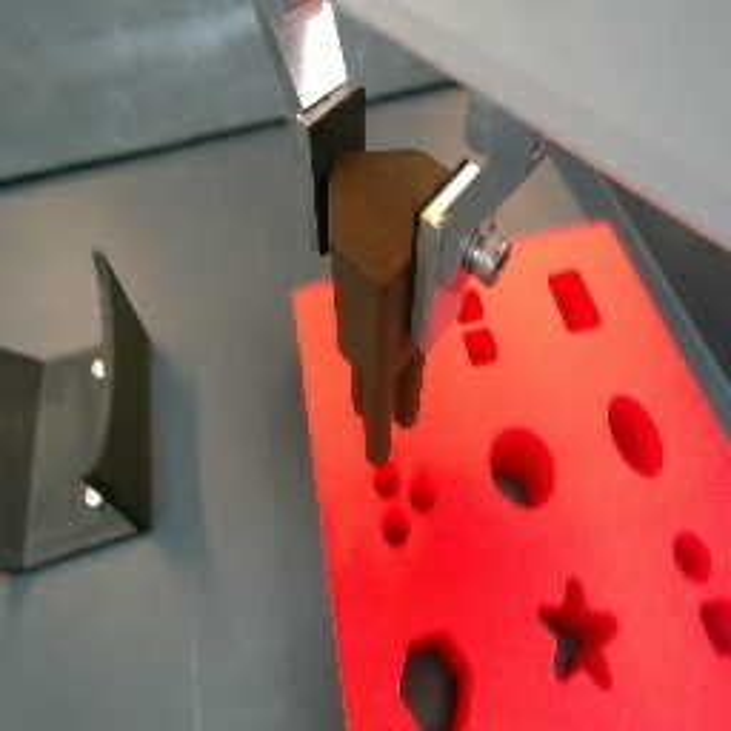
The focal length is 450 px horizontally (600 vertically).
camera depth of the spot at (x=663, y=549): 224 mm
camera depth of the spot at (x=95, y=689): 249 mm
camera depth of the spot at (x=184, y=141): 436 mm
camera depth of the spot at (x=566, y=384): 265 mm
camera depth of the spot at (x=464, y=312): 306 mm
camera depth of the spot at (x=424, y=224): 114 mm
